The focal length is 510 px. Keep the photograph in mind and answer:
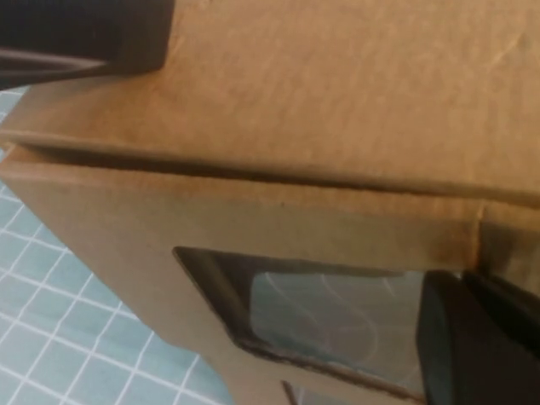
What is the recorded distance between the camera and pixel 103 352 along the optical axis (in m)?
0.369

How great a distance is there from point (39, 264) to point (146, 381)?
0.147m

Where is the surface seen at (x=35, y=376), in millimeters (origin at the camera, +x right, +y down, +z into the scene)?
(-167, 124, 365)

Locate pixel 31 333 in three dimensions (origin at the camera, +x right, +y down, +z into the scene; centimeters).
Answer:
(-18.0, 9.9, 38.7)

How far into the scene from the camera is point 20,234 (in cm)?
44.6

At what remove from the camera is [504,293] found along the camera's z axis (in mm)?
95

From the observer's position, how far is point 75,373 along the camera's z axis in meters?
0.363

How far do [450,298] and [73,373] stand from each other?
0.337 meters

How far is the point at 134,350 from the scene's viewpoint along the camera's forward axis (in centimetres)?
36.4

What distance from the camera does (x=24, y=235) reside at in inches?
17.48

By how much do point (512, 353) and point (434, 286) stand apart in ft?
0.144

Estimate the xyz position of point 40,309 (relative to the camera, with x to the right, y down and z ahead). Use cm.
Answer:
(-17.8, 8.3, 39.9)

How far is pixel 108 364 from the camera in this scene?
362mm

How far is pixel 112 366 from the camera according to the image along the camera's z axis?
36.1 cm

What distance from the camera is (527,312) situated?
0.087m
